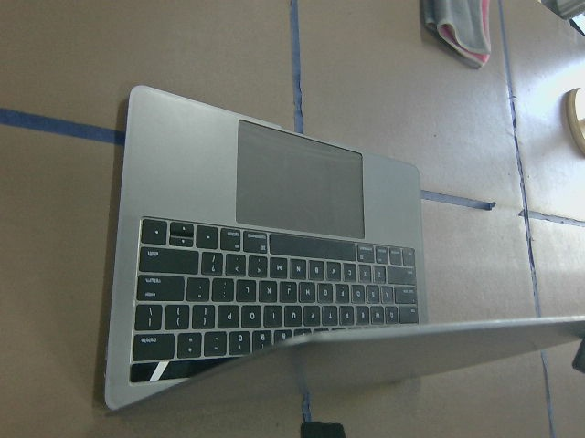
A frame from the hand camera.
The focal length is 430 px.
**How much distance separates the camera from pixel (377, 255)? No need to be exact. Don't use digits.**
Forty-one centimetres

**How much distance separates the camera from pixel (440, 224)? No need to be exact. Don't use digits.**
Forty-nine centimetres

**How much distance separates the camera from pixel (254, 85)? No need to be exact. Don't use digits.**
Thirty-seven centimetres

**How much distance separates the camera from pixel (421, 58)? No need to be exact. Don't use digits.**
Fifty-two centimetres

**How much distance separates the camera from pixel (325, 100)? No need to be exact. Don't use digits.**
Forty-one centimetres

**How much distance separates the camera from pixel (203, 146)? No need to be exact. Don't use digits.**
Thirty-two centimetres

